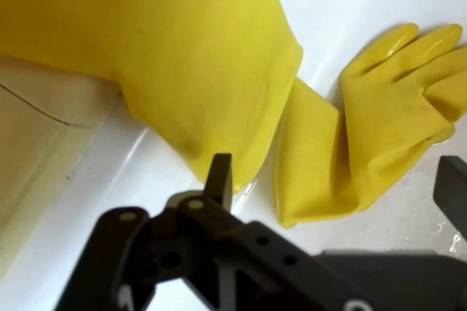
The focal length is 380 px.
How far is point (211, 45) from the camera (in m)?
0.179
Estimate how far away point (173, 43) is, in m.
0.166
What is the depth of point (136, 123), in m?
0.193
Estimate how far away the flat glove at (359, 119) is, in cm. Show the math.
Actual size: about 21.2 cm
Edge pixels: (274, 194), (462, 31)
Size in the image = sqrt((462 - 274)^2 + (194 - 31)^2) = 249 px
Distance from the camera = focal length * actual size / size in the image = 380 * 21.2 / 249 = 32.4 cm
